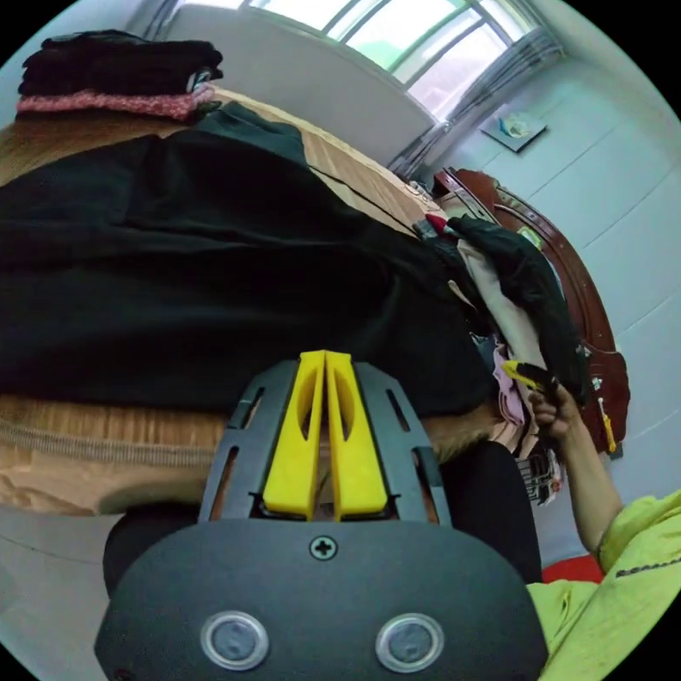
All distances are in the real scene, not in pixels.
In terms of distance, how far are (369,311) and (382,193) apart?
81.1 centimetres

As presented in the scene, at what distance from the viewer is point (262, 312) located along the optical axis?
0.795 feet

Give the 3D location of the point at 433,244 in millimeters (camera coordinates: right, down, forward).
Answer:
(326, -334, 780)

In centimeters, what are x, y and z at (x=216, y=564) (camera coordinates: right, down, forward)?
(-2.7, 5.0, 3.5)

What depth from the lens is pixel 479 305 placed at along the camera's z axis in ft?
2.28

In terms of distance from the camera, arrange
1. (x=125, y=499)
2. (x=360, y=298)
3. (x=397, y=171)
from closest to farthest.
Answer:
(x=125, y=499) → (x=360, y=298) → (x=397, y=171)

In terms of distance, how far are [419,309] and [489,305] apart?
1.210 feet

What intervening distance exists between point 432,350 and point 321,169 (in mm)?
612

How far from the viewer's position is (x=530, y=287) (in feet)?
1.93

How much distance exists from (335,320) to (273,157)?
0.926 feet

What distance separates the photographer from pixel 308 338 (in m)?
0.26

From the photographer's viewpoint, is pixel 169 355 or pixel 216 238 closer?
pixel 169 355

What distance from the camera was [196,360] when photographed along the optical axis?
173 millimetres

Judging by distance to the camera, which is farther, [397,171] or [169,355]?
[397,171]

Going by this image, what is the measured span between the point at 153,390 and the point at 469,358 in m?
0.55

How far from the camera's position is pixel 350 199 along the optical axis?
0.61 m

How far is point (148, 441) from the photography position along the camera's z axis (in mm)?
126

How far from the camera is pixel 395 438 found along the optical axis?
7.8cm

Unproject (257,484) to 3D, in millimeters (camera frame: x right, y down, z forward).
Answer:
(-24, 41, 59)

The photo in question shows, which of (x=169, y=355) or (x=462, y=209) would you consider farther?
(x=462, y=209)

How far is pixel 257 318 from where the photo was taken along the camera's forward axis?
235mm

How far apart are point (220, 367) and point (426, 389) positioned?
0.29 metres

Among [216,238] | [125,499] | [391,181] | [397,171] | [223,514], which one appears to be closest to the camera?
[223,514]
